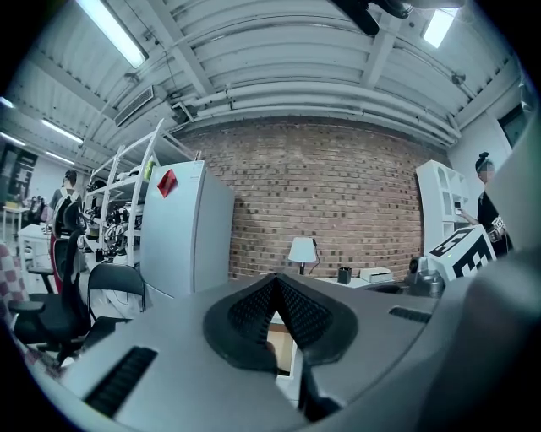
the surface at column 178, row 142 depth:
101 centimetres
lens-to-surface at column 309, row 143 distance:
125 centimetres
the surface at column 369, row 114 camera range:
106 centimetres
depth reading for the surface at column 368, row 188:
109 centimetres
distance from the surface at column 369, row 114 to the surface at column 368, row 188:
96 centimetres
